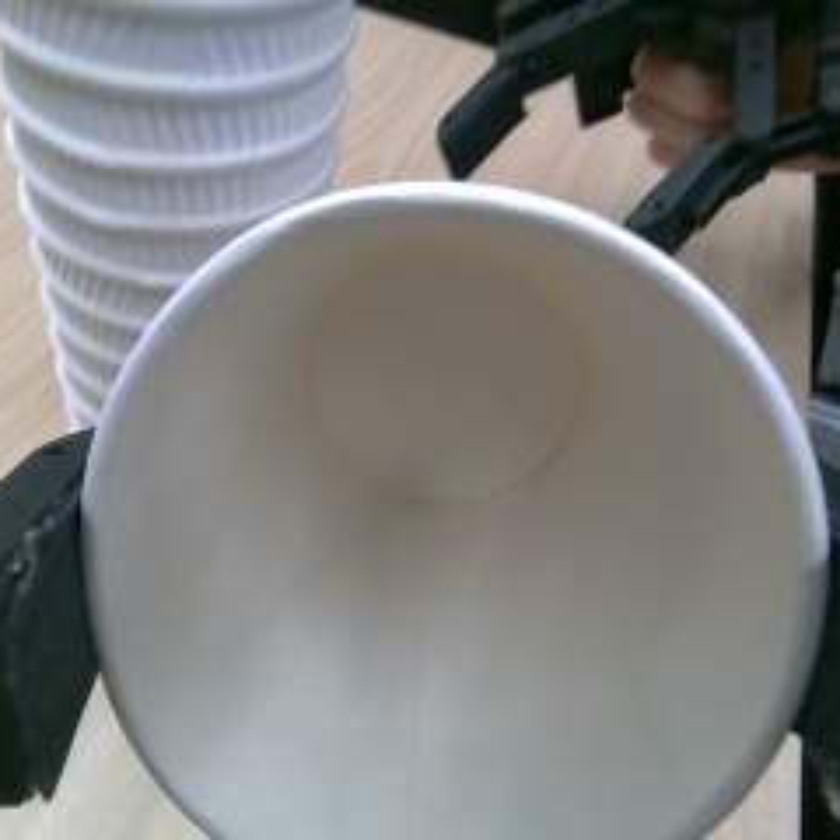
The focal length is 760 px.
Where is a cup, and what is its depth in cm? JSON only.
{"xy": [449, 526], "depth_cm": 12.8}
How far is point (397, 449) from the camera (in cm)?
13.0
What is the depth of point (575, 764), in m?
0.09
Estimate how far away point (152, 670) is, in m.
0.08
